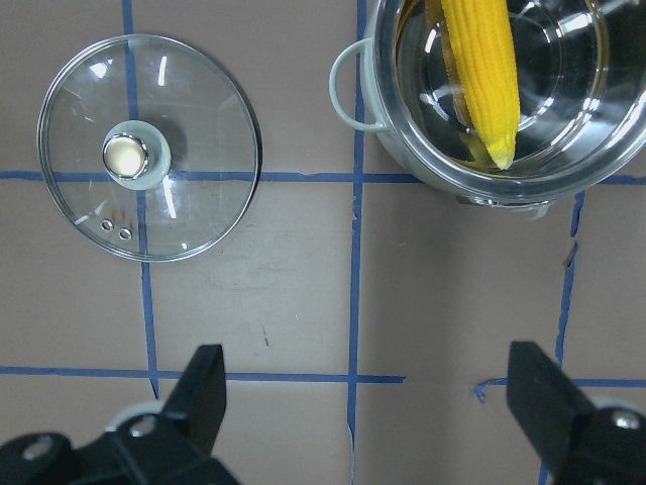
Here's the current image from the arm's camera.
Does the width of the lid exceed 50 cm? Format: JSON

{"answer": false}

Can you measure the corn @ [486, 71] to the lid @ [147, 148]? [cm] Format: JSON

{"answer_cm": 32.1}

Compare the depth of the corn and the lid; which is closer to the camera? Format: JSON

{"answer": "corn"}

